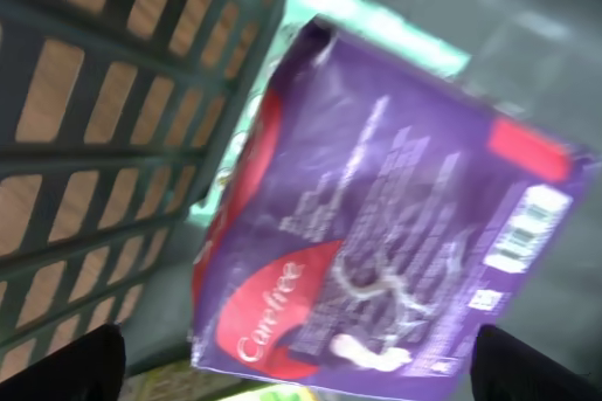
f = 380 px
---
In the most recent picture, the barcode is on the right.
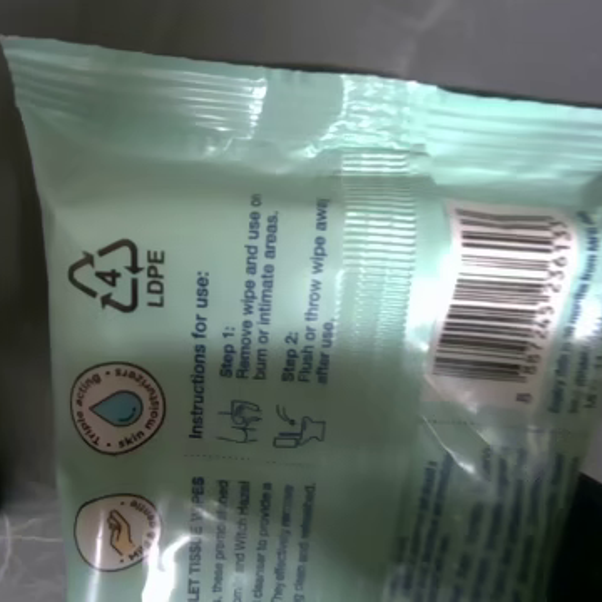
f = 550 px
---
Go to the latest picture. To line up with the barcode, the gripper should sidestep right.
